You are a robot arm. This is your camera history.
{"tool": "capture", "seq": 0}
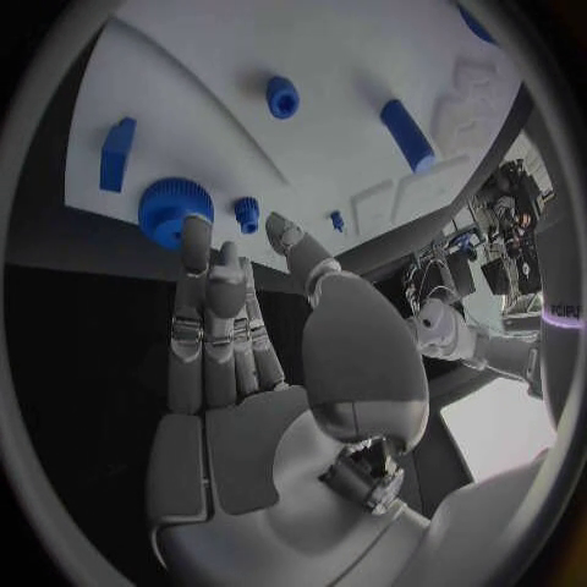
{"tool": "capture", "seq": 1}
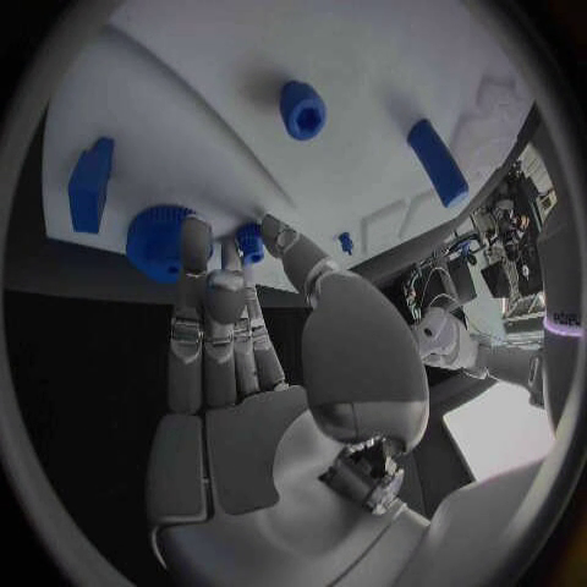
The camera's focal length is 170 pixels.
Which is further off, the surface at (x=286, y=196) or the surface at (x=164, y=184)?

The surface at (x=286, y=196).

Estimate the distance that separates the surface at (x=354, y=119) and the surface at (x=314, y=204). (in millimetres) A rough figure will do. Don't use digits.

Sixty-four millimetres.

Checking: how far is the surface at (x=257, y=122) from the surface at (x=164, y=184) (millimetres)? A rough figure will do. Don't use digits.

Fifty-seven millimetres.

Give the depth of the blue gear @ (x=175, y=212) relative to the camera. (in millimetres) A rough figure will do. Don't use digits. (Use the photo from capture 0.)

Ninety-six millimetres.

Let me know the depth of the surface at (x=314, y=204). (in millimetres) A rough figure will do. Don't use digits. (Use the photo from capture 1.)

One hundred eighteen millimetres.

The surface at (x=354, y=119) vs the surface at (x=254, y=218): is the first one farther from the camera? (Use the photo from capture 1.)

No.

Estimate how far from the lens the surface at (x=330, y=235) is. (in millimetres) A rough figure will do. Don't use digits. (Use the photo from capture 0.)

Two hundred fifty-one millimetres.

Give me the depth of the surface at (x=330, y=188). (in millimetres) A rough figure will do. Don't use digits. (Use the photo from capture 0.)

One hundred fifty-two millimetres.

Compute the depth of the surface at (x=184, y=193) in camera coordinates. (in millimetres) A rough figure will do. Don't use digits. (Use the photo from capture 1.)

Seventy-seven millimetres.

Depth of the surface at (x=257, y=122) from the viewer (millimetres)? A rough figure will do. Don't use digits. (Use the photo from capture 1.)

Fifty millimetres.

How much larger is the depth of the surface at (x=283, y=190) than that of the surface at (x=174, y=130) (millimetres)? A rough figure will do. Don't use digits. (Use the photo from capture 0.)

Seventy-six millimetres.

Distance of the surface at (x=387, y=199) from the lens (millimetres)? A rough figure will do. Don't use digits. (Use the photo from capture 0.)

One hundred seventy-six millimetres.

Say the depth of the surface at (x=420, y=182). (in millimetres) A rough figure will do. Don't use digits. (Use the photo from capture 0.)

One hundred fifty-one millimetres.

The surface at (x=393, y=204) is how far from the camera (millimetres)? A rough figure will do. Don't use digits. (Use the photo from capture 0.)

One hundred ninety-four millimetres.

